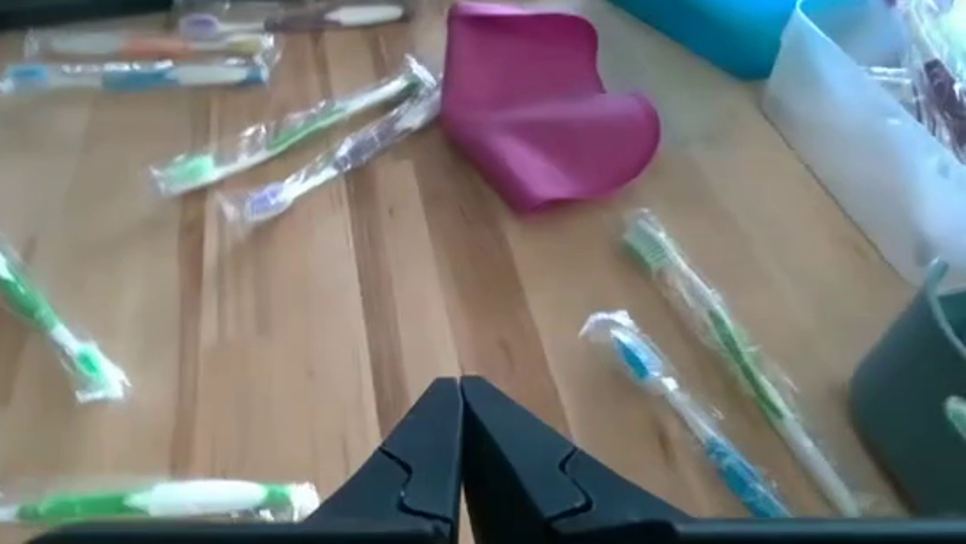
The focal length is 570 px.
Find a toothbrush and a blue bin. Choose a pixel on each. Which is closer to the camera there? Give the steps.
Toothbrush: at (650, 244), depth ≈ 31.4 cm
Blue bin: at (724, 16), depth ≈ 38.3 cm
Compare the depths: 31.4 < 38.3
Closer: toothbrush
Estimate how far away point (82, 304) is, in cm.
31.3
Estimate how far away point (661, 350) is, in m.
0.283
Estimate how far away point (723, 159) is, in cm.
35.8
